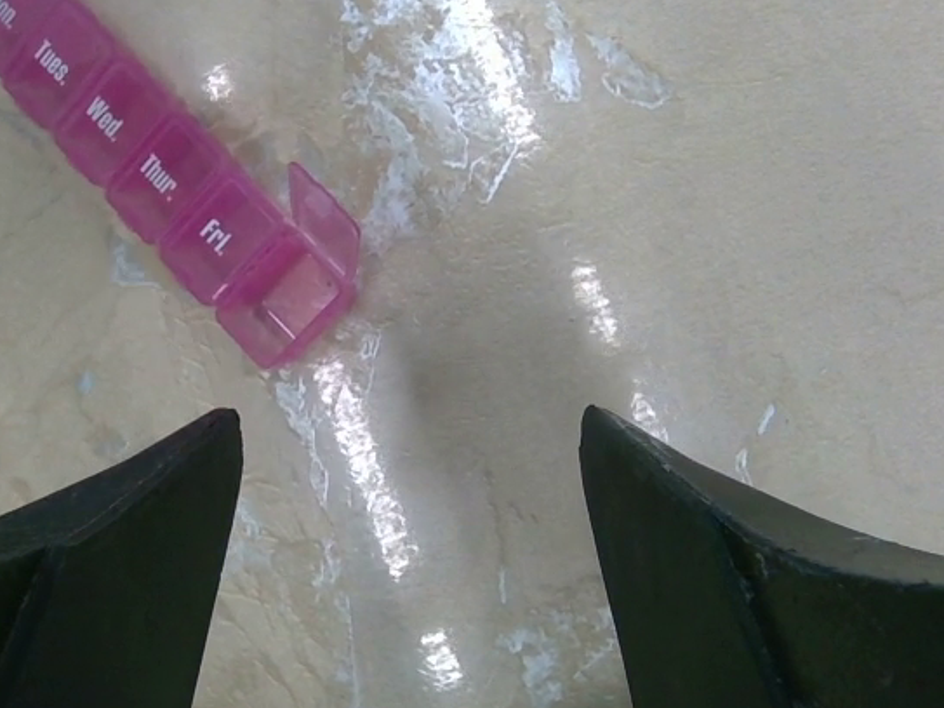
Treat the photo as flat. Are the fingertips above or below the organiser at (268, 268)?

below

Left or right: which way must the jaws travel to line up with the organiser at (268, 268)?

left

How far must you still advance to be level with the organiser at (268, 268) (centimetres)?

7.6

